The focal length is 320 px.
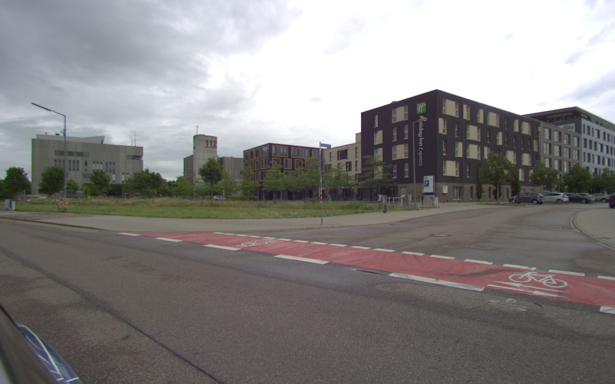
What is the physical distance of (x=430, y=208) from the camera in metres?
28.9

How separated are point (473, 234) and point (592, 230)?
20.4 ft

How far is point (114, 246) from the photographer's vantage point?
374 inches

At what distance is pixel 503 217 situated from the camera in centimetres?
1904

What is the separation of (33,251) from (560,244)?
14376 mm

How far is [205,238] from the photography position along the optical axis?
11294 mm

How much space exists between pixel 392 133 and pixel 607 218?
126 ft

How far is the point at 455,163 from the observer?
5011 cm

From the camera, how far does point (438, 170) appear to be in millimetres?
47144

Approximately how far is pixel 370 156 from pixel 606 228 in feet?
117

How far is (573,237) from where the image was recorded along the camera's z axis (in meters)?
10.5

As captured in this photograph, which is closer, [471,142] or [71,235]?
[71,235]

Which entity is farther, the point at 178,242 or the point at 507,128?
the point at 507,128

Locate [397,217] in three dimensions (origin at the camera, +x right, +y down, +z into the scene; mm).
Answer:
(5548, 1549, 19894)

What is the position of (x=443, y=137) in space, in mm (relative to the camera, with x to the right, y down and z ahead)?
(20057, -7900, 47984)

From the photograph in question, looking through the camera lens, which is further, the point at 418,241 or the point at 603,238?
the point at 603,238

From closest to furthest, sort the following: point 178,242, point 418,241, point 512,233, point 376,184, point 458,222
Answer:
1. point 418,241
2. point 178,242
3. point 512,233
4. point 458,222
5. point 376,184

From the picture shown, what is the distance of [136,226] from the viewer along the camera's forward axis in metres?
15.4

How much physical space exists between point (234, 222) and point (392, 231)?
818 cm

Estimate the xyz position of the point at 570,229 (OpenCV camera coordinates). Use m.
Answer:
(10.98, 1.50, 13.62)

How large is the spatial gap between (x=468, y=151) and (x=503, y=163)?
17.7 m

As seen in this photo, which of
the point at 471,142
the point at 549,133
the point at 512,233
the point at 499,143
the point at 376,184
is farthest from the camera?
the point at 549,133

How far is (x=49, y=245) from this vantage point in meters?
9.97
